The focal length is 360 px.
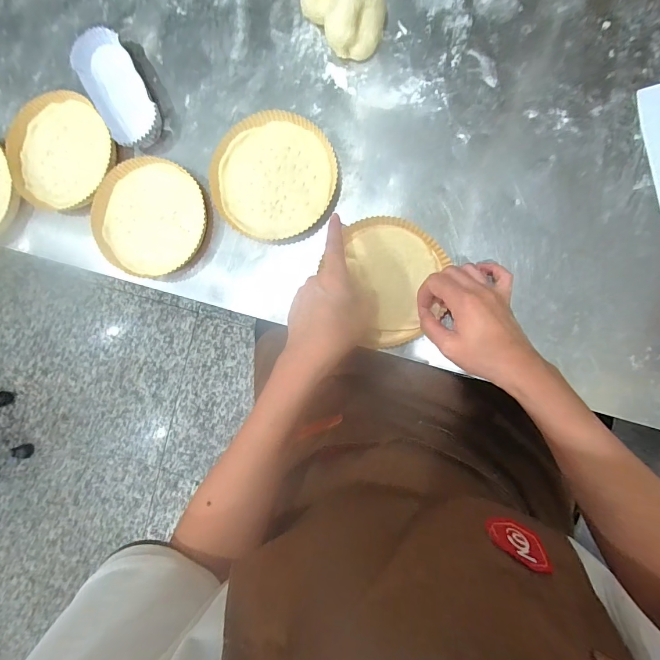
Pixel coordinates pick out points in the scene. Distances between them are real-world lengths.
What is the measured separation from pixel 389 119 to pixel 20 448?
1828 millimetres

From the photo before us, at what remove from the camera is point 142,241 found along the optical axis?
0.47 metres

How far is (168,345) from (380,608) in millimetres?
1316

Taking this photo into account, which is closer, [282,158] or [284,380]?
[284,380]

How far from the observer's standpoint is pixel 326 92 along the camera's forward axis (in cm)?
43.3

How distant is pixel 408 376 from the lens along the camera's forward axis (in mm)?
611

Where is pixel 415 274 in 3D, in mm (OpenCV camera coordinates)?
(99, -64, 416)

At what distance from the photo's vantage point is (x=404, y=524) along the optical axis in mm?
260

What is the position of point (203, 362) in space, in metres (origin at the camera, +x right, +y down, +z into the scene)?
(-0.465, 0.119, 1.316)

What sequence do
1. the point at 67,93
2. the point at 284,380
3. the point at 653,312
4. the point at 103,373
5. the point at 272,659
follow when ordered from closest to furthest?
1. the point at 272,659
2. the point at 284,380
3. the point at 653,312
4. the point at 67,93
5. the point at 103,373

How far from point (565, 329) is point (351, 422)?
0.860ft

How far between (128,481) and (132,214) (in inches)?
50.30

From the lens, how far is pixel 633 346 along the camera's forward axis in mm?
388

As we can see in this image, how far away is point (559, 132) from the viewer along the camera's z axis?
1.284 feet

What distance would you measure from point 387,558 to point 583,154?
1.448 ft

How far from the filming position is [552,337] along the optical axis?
39.7 centimetres

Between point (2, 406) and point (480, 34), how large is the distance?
6.493ft

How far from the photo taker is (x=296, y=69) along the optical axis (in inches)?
17.20

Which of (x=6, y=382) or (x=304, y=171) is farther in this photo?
(x=6, y=382)

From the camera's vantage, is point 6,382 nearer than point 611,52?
No

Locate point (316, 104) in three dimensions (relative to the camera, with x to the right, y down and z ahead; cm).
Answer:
(-1.7, -27.3, 43.3)

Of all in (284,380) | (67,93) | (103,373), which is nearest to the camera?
(284,380)

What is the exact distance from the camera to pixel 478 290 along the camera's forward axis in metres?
0.34
